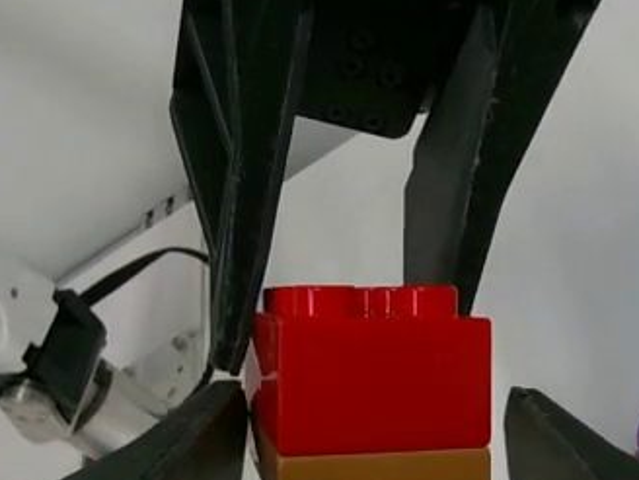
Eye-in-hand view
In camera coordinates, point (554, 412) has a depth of 5 inches.
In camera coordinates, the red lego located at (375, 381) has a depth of 4 inches.
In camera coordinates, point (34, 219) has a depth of 36 inches.
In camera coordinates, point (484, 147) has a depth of 6 inches.
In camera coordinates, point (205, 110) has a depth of 7 inches.
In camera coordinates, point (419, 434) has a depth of 4 inches.
